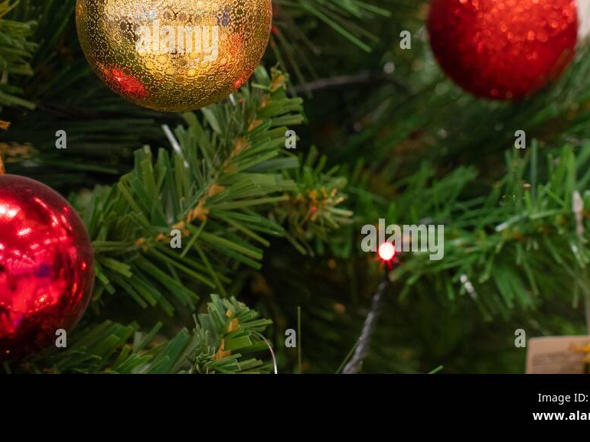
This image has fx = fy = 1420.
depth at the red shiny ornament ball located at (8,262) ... 45 cm
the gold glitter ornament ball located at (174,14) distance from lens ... 45 cm
